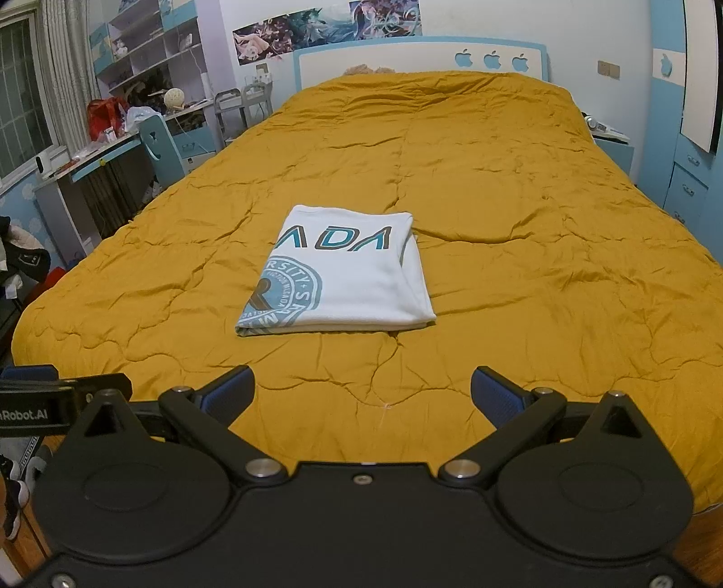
hey which is further back, pixel (501, 28) or pixel (91, 325)
Reply in plain English. The more distant is pixel (501, 28).
Taking pixel (456, 399) as the closer one, how much farther is pixel (362, 109)? Reply in plain English. Pixel (362, 109) is 1.15m farther back.
Give me the range from the camera to pixel (571, 118). Reply in plain English. Depth: 1.22m.
Guess how far pixel (213, 77) is from the lens. Reply in plain English. Roughly 1.62m.
How far off is pixel (256, 42) from whoever took this picture? Reply in plain English. Roughly 1.60m.
Find the real distance, not the image one, between pixel (362, 109) and pixel (91, 325). Reply in plain English. Approximately 1.43m.
